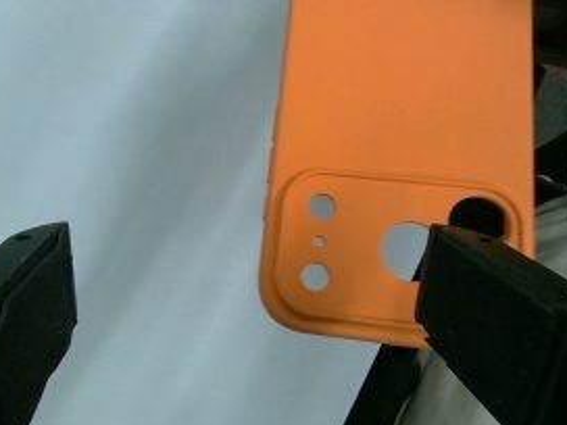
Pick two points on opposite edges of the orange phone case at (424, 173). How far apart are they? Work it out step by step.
Actual size ≈ 7.5 cm
Edges: (269, 173), (532, 173)
Apparent size = 532 - 269 = 263 px
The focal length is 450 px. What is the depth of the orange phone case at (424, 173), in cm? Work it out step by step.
Depth = focal length × actual size / apparent size = 450 × 7.5 / 263 = 12.8 cm
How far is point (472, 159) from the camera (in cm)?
13.0
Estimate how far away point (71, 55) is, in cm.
25.1
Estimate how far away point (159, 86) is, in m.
0.260
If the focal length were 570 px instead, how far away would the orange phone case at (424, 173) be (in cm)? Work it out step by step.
Depth = focal length × actual size / apparent size = 570 × 7.5 / 263 = 16.3 cm
